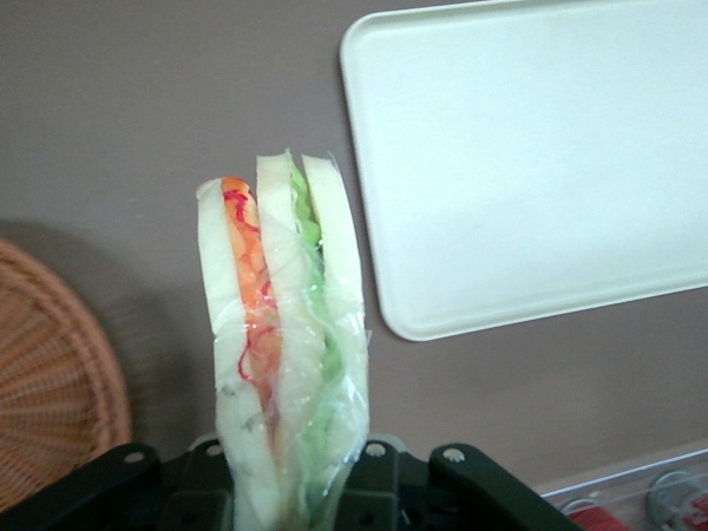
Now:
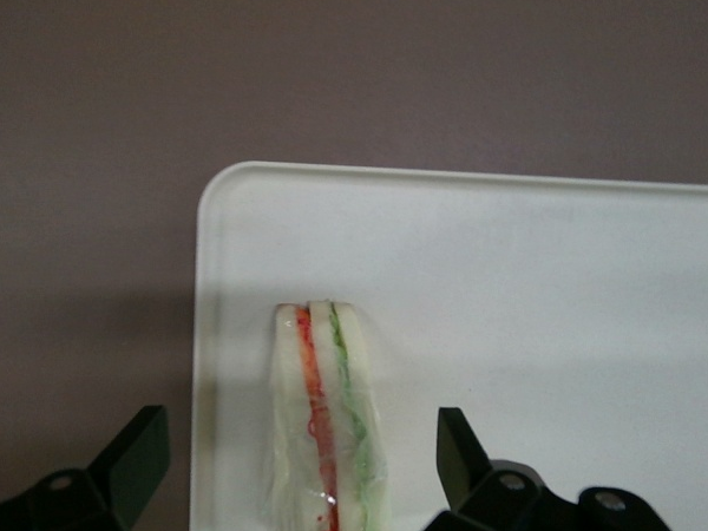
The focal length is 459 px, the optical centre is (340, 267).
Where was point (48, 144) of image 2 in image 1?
[207, 31]
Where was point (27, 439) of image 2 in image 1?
hidden
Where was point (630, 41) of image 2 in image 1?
out of view
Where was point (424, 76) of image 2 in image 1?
out of view
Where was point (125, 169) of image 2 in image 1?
[272, 40]
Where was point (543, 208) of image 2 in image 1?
[582, 18]
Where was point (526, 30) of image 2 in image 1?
out of view
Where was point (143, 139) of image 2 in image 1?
[281, 15]
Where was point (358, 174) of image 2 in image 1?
[448, 14]
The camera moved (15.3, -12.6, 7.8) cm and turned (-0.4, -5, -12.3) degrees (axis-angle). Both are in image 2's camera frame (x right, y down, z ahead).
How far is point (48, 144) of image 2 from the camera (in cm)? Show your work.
Same point in image 1: (207, 31)
Lens distortion: small
Corrected for the turn = (207, 31) rotated by (0.4, 5, 12.3) degrees = (301, 12)
Shift in x = 301 - 48 = 253 px
Pixels from centre = 301 - 340 = -39 px
Depth = (focal length * move right - pixels from centre * move ahead) / shift = (459 * 15.3 - (-39) * 7.8) / 253 = (7022.7 - (-304.2)) / 253 = 7326.9 / 253 = 29.0 cm
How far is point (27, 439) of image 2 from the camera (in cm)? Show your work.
Same point in image 1: hidden, so can't triangulate
Depth by eye: about 29.6 cm
